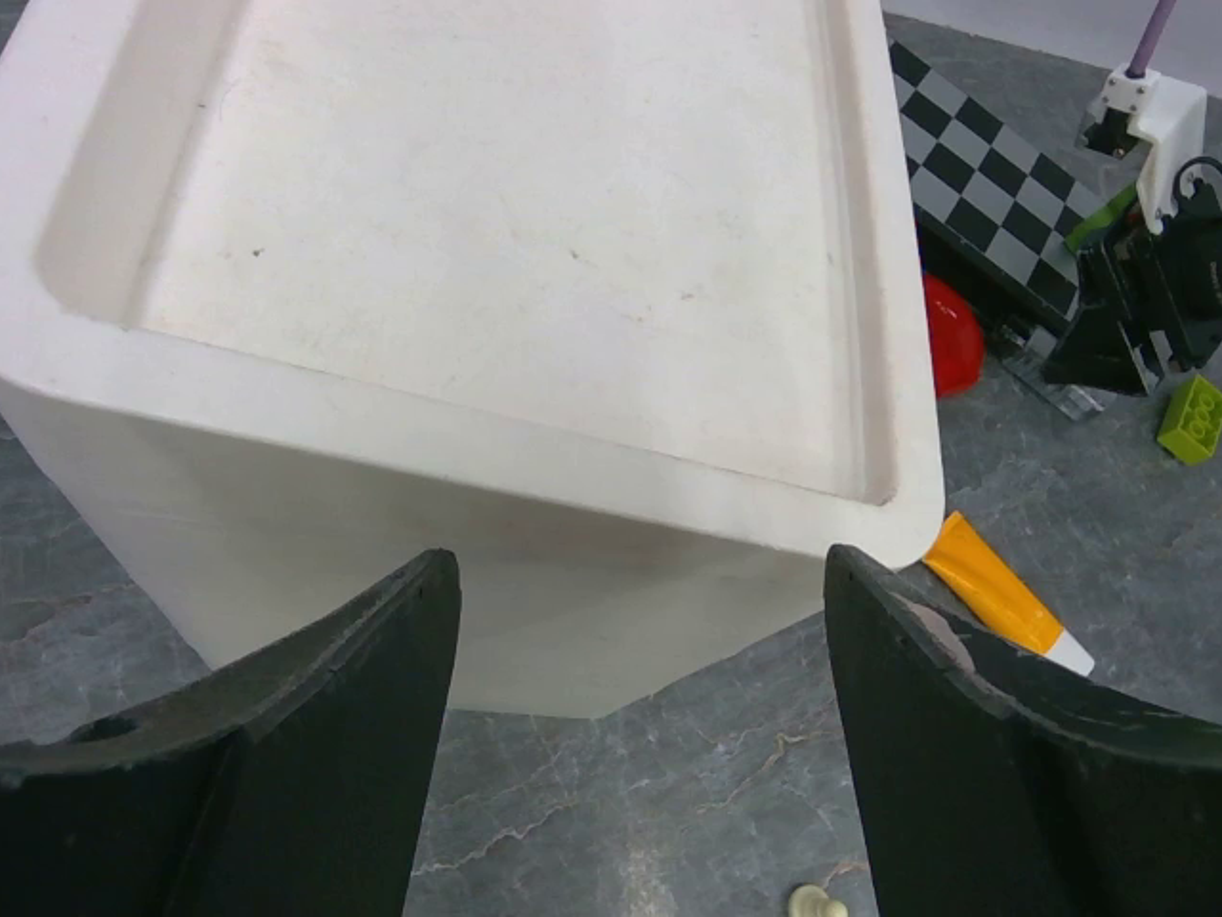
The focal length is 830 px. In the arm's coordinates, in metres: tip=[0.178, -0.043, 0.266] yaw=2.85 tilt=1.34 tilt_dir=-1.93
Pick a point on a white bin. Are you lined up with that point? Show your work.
White bin: pixel (401, 277)
Where the gripper would land if lowered straight down: (473, 741)
Error right in the picture ≈ -0.049 m
Error up in the picture ≈ 0.068 m
Picture right, in the arm's axes = (cos(yaw), sin(yaw)) = (cos(2.85), sin(2.85)) = (-0.958, 0.287)
Picture up, in the arm's axes = (-sin(yaw), cos(yaw)) = (-0.287, -0.958)
Move = error right · picture right + error up · picture up = -0.049 · (-0.958, 0.287) + 0.068 · (-0.287, -0.958) = (0.027, -0.079) m
Target = tip + move = (0.178, -0.043) + (0.027, -0.079) = (0.205, -0.122) m
Length of the move = √(0.027² + (-0.079)²) = 0.083 m
Lined up (within 0.02 m)? 0.083 ≥ 0.02, so no
